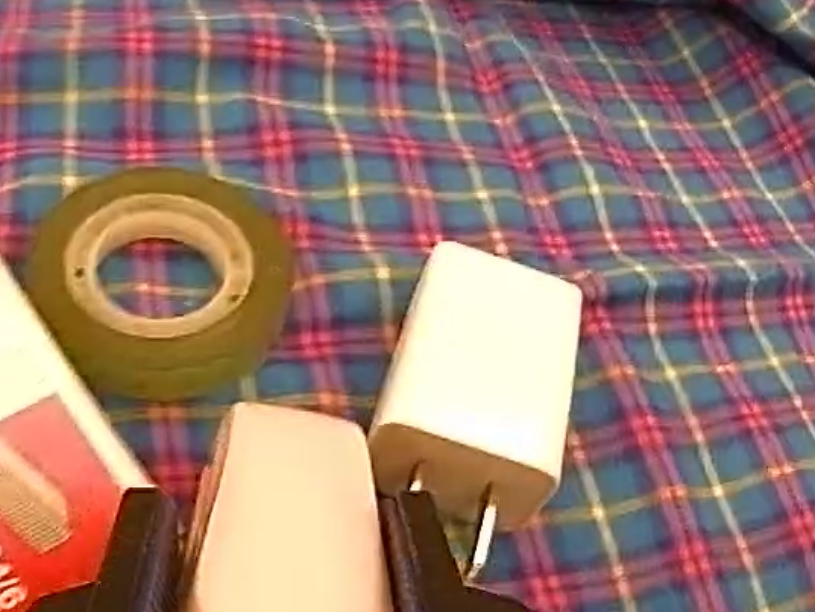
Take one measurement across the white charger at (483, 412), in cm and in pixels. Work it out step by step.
Actual span ≈ 3.1 cm
Opposite edges: (385, 382), (563, 438)
Span in the image = √((563 - 385)² + (438 - 382)²) = 187 px
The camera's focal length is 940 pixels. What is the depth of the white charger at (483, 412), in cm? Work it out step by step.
Distance = focal length × actual span / span in the image = 940 × 3.1 / 187 = 15.6 cm
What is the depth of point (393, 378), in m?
0.15
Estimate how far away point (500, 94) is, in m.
0.23
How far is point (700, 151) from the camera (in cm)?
23.1
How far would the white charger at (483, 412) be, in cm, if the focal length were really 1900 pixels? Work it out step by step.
Distance = focal length × actual span / span in the image = 1900 × 3.1 / 187 = 31.5 cm
